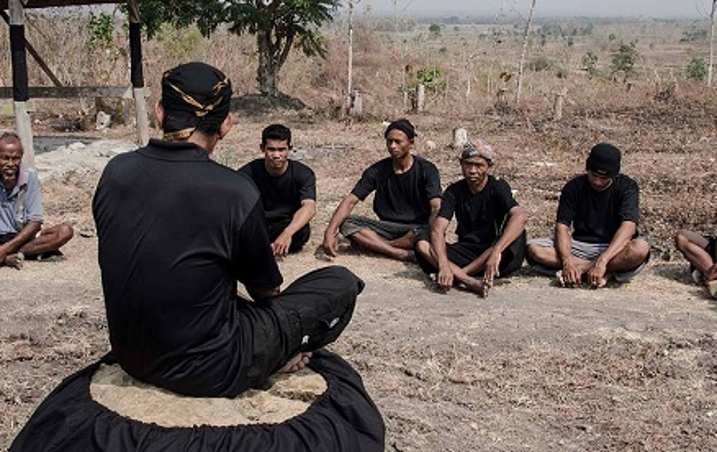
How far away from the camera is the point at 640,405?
4420 mm

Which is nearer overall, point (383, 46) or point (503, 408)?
point (503, 408)

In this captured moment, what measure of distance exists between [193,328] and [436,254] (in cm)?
367

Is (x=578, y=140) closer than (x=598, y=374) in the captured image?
No

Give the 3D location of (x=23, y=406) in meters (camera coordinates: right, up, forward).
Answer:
(-1.65, -0.89, 4.14)

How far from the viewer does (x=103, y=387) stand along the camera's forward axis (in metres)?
3.23

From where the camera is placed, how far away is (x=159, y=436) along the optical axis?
295 cm

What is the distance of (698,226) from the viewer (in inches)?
331

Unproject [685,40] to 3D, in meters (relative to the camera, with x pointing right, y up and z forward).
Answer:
(30.63, 17.42, 79.30)

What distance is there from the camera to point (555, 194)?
987 cm

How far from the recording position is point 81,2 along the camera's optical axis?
38.4 feet

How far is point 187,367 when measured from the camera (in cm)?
306

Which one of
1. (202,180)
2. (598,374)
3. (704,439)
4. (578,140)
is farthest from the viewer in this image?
(578,140)

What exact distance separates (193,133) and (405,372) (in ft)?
7.37

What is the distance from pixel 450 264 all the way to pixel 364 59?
2227cm

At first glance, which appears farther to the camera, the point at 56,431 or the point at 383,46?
the point at 383,46

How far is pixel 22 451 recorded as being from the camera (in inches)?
125

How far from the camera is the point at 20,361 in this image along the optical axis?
477 cm

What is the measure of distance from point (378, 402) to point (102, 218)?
1.87 meters

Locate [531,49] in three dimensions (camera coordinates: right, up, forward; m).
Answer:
(11.88, 12.11, 58.11)

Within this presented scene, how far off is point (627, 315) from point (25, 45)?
26.0 feet

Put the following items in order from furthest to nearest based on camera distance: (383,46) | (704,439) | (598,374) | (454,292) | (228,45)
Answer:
1. (383,46)
2. (228,45)
3. (454,292)
4. (598,374)
5. (704,439)

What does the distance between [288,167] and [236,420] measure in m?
4.14
